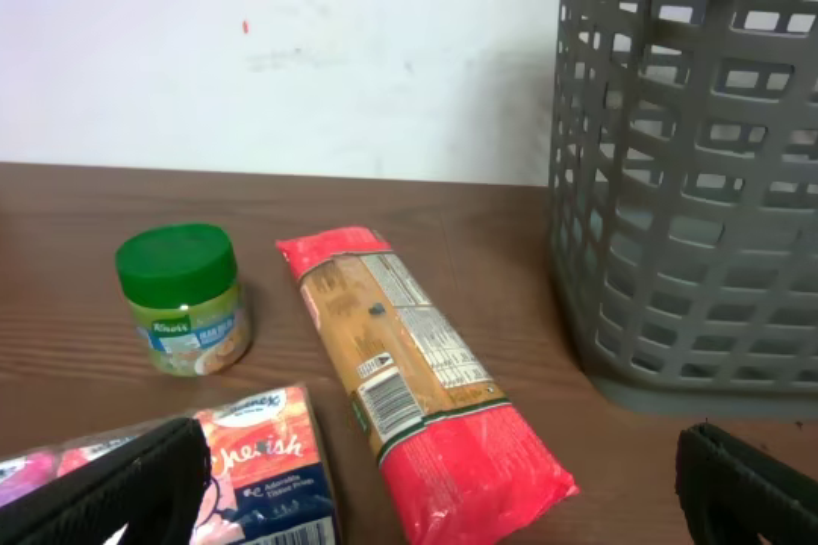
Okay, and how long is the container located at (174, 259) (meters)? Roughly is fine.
0.10 m
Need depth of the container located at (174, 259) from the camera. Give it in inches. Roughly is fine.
11 in
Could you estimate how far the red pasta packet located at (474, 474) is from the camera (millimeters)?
240 mm
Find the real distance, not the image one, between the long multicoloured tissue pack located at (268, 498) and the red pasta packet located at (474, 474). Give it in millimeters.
96 mm
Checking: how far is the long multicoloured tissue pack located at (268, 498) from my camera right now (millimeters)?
202 mm
